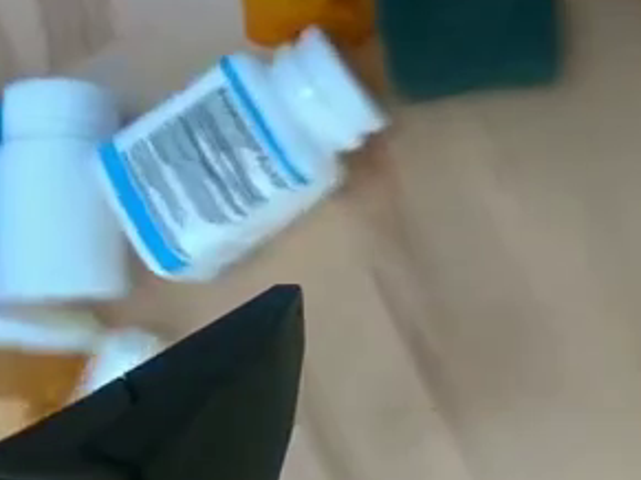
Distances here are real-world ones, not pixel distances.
The segment joining point (36, 300) and point (520, 470) has a length of 160mm.
The distance between the camera and point (120, 463) comes out to 63mm.
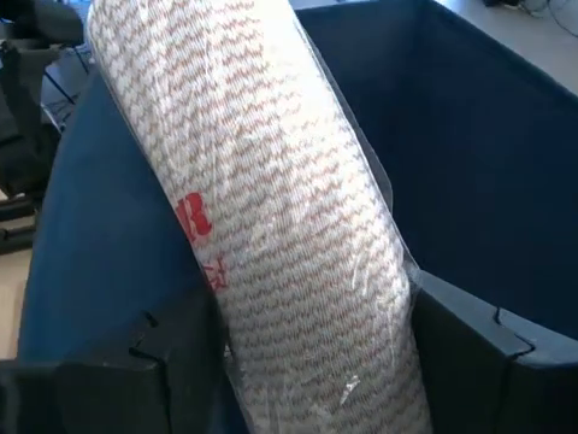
The segment joining point (257, 174) and point (281, 383) has a length of 46mm.
The distance between the camera and point (279, 99) comes out to 82mm.
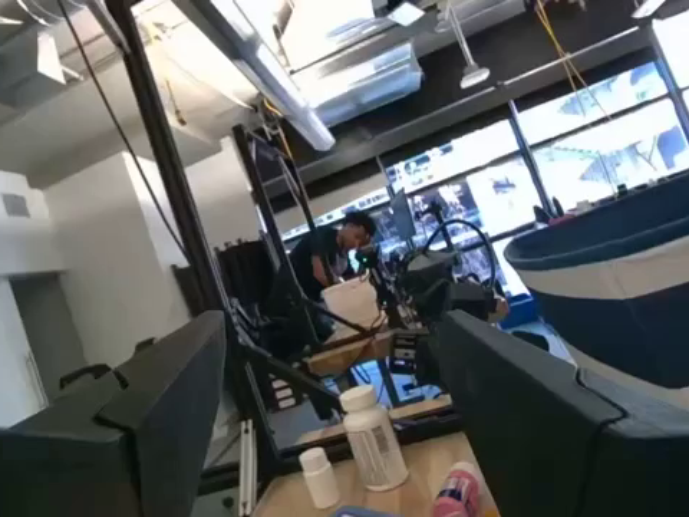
The segment joining point (454, 137) and point (65, 42) has a length of 3113mm.
The distance between the camera and point (514, 148) comes out to 4193mm.
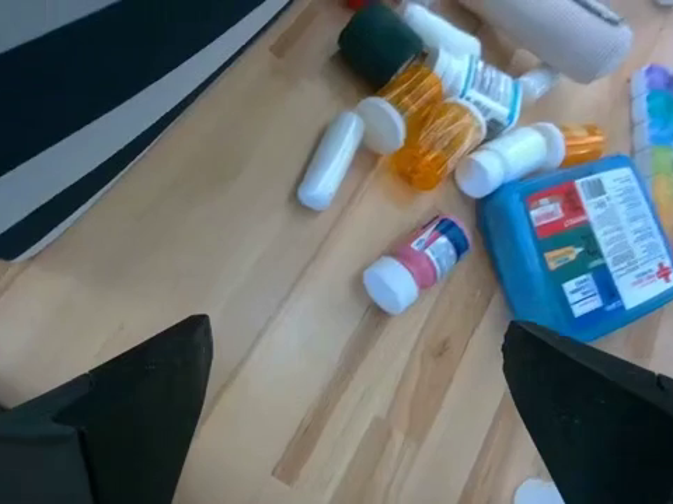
The segment joining point (534, 308) and point (117, 277) has a length of 300mm.
The distance between the camera and point (534, 308) comes out to 353mm.
